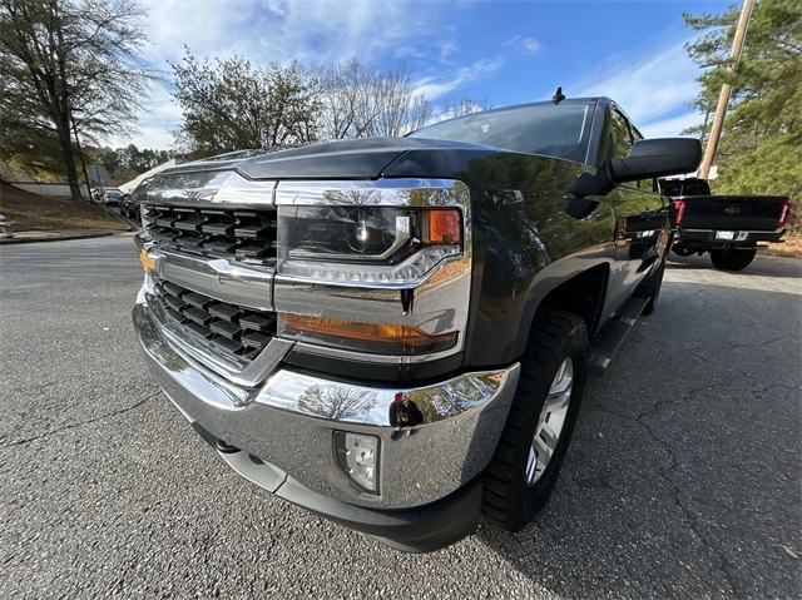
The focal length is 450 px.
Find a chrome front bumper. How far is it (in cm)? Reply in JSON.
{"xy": [313, 422], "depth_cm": 160.8}
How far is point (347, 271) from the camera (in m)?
1.57
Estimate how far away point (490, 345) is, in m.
1.71
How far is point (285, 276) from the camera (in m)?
1.64
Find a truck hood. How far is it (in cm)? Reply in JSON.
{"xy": [347, 160], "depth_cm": 162.5}
